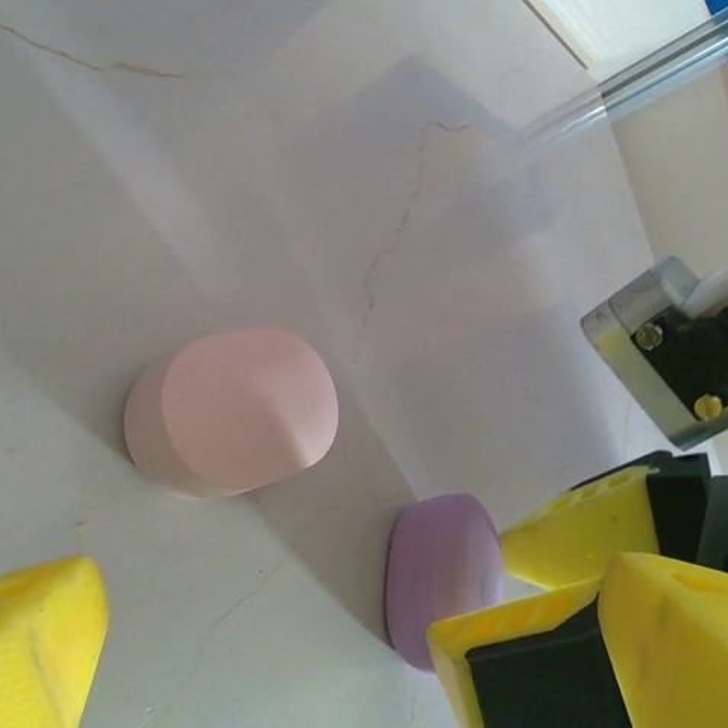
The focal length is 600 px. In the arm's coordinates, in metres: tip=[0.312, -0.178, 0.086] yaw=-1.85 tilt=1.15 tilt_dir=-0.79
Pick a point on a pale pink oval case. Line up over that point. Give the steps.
Pale pink oval case: at (231, 416)
Where the gripper would land: (122, 611)
Gap right in the image ~ 0.006 m
Gap up in the image ~ 0.043 m
Image right, in the arm's axes = (cos(yaw), sin(yaw)) = (cos(-1.85), sin(-1.85)) = (-0.276, -0.961)
Image up, in the arm's axes = (-sin(yaw), cos(yaw)) = (0.961, -0.276)
Move = gap right * image right + gap up * image up = 0.006 * (-0.276, -0.961) + 0.043 * (0.961, -0.276) = (0.040, -0.018) m
New position = tip + move = (0.312, -0.178) + (0.040, -0.018) = (0.352, -0.196) m
Distance to move = sqrt(0.040**2 + (-0.018)**2) = 0.044 m
Lined up to begin with (within 0.02 m)? 0.044 >= 0.02, so no
